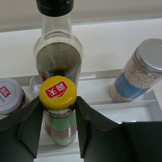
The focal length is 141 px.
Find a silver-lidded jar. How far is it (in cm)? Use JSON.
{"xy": [147, 73], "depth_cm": 20.2}
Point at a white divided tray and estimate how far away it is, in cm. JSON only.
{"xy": [138, 106], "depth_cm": 31.5}
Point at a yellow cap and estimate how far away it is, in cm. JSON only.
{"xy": [58, 92], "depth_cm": 12.3}
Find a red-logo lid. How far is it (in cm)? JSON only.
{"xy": [5, 96], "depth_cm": 23.3}
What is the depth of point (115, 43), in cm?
40.7
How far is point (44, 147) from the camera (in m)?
0.280
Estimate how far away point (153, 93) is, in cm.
29.9
